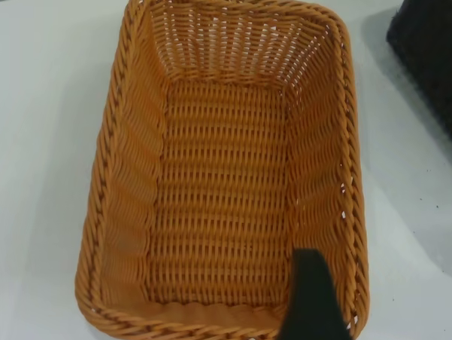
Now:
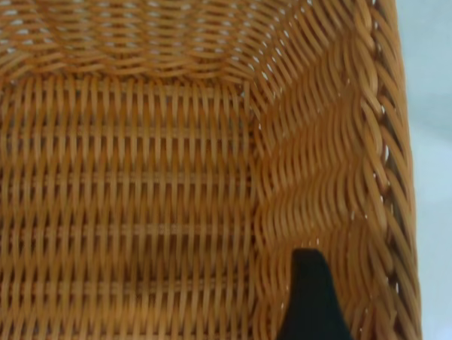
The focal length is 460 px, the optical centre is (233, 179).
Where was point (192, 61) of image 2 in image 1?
[258, 76]
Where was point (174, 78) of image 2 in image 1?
[248, 84]
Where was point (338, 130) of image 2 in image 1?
[328, 95]
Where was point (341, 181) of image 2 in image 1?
[329, 114]
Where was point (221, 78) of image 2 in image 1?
[271, 86]
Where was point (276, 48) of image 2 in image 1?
[299, 70]
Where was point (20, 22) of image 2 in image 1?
[183, 54]
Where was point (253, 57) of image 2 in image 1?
[287, 75]
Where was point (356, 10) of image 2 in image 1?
[335, 48]
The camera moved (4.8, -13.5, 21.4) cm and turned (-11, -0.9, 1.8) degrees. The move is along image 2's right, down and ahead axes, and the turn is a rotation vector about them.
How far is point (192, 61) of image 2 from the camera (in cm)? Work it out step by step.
Match in image 1: (258, 76)
Lens distortion: small
Without the rotation = (258, 76) rotated by (11, 0.9, -1.8) degrees = (262, -23)
Shift in y = -23 - 61 = -84 px
Pixels from centre = -23 - 179 = -202 px
Depth = (focal length * move down - pixels from centre * move ahead) / shift = (460 * (-13.5) - (-202) * 21.4) / (-84) = (-6210 - (-4322.8)) / (-84) = -1887.2 / (-84) = 22.5 cm
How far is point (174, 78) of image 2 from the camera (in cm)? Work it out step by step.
Match in image 1: (248, 84)
Lens distortion: small
Without the rotation = (248, 84) rotated by (11, 0.9, -1.8) degrees = (252, -14)
Shift in y = -14 - 78 = -92 px
Pixels from centre = -14 - 179 = -193 px
Depth = (focal length * move down - pixels from centre * move ahead) / shift = (460 * (-13.5) - (-193) * 21.4) / (-92) = (-6210 - (-4130.2)) / (-92) = -2079.8 / (-92) = 22.6 cm
